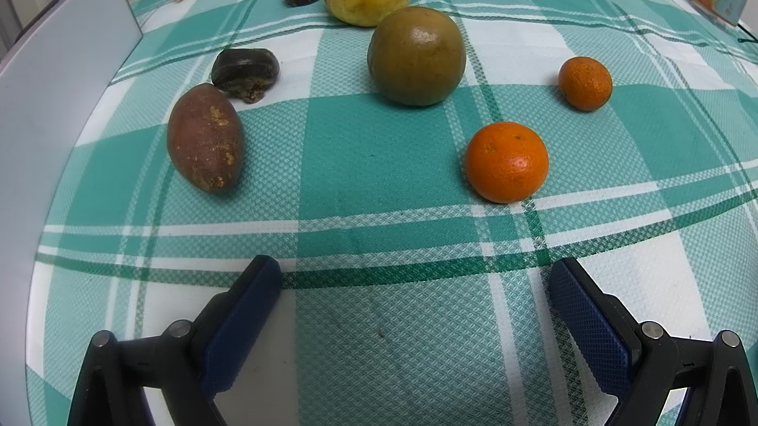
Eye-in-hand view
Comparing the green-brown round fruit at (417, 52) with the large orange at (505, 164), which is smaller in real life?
the large orange
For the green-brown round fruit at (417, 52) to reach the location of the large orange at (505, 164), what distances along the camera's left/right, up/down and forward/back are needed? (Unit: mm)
right: 31 mm, then down: 48 mm, then back: 19 mm
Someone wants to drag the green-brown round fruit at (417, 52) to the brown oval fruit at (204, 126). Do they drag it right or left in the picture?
left
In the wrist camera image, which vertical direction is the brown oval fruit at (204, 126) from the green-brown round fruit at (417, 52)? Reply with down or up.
down
